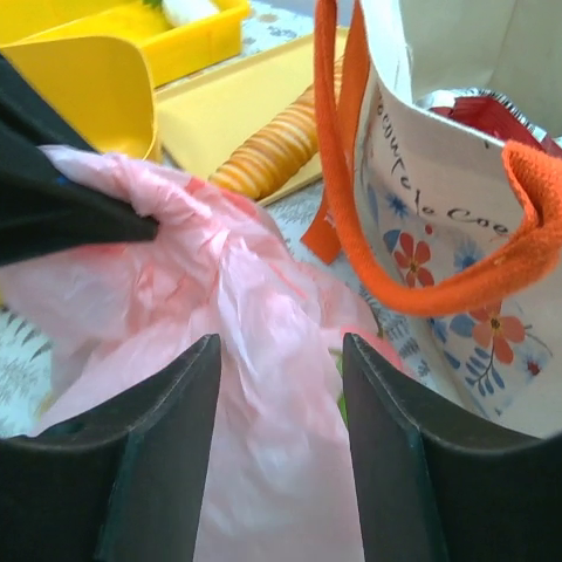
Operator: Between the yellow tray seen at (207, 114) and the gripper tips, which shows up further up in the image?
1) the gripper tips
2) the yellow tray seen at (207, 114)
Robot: 2
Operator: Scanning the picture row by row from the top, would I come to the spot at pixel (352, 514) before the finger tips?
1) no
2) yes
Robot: 1
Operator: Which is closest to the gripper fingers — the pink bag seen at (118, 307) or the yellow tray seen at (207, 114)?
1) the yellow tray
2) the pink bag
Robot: 2
